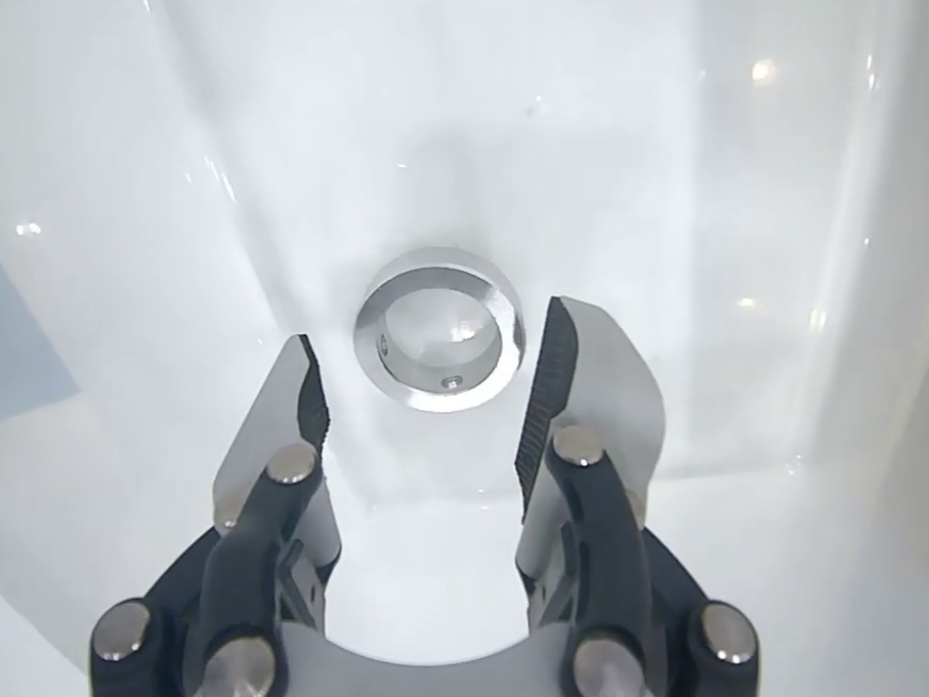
Operator: width of the round flange at (437, 328)? (Unit: centimetres)
Robot: The real-world width of the round flange at (437, 328) is close to 4.9 cm.
Operator: What's the camera's distance to the round flange at (437, 328)? (Unit: centimetres)
Robot: The depth of the round flange at (437, 328) is 15.7 cm.
